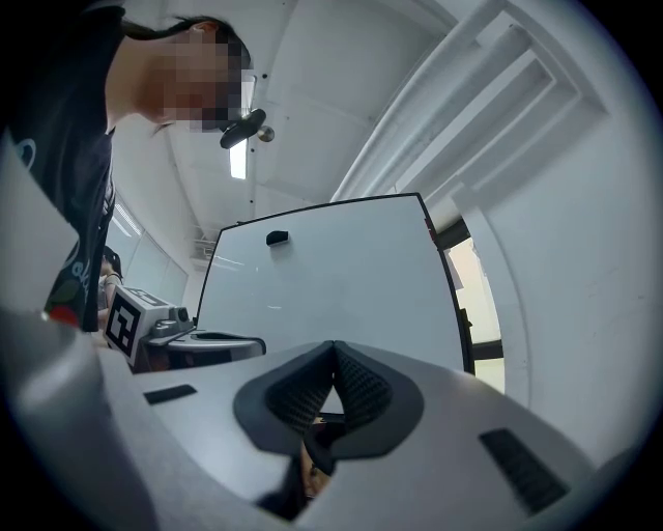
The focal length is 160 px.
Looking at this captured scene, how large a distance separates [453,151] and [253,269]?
1.351 m

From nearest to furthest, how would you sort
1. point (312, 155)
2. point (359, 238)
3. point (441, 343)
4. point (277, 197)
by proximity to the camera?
point (441, 343), point (359, 238), point (312, 155), point (277, 197)

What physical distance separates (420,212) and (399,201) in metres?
0.113

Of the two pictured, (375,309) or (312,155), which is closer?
(375,309)

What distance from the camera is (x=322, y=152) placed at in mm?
1885

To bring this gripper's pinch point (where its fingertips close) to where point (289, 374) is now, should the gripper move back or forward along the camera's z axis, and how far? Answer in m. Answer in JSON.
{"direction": "back", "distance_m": 0.046}

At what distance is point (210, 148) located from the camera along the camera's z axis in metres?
1.628

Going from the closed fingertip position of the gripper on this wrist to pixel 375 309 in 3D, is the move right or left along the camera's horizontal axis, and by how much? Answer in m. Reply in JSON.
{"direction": "right", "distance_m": 0.157}

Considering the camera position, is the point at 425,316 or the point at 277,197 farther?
the point at 277,197

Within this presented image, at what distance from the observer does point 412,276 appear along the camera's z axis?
1.805ft

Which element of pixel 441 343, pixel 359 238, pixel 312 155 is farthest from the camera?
pixel 312 155

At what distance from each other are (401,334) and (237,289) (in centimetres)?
73.6

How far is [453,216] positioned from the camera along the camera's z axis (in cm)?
93.3

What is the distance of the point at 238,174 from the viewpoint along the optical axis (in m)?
1.594

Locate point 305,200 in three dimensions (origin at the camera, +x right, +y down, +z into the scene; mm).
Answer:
(-506, -1148, 2656)

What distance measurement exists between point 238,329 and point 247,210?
2926 mm

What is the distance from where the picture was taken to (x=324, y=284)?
0.610 meters

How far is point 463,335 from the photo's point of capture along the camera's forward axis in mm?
419

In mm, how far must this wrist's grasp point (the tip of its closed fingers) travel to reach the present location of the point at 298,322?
508

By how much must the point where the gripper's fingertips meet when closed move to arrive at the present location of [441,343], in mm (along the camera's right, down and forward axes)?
(374, 215, 326)

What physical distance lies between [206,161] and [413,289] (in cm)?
313.6

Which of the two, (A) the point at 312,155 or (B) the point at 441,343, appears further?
(A) the point at 312,155

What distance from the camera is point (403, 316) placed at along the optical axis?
1.646 feet

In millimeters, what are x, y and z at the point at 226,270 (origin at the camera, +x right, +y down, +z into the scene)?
(-582, 30, 753)

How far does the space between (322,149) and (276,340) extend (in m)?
2.266

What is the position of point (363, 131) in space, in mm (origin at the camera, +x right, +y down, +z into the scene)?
(376, -1690, 1603)

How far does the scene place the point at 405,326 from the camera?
48.7 cm
